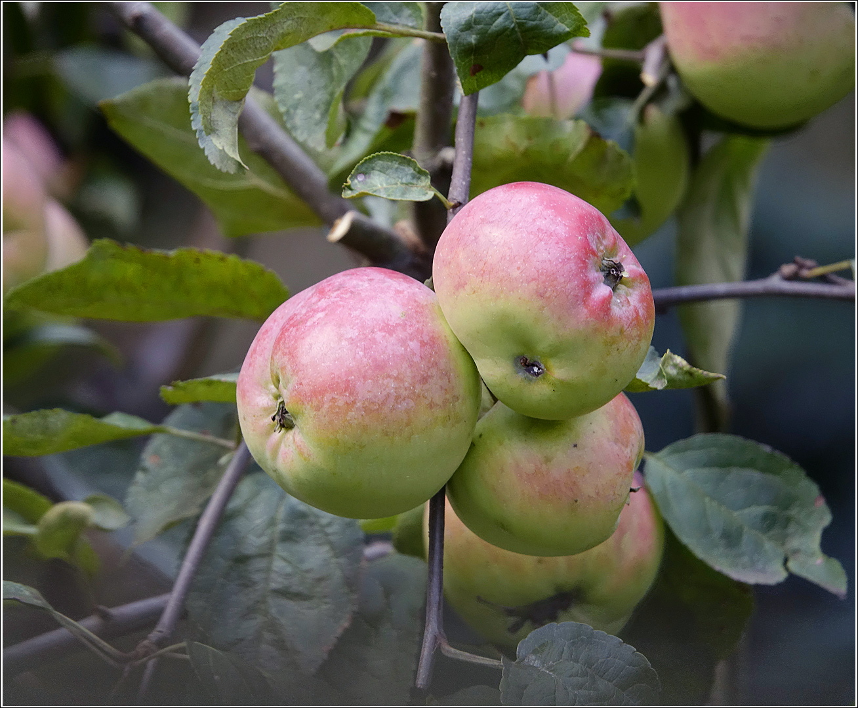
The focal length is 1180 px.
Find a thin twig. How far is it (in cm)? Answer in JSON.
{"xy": [191, 560], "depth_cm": 38.2}
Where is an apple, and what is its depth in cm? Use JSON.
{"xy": [359, 394], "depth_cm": 29.1}
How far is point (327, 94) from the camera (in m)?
0.377
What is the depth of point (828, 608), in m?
0.442
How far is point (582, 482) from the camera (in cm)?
31.3
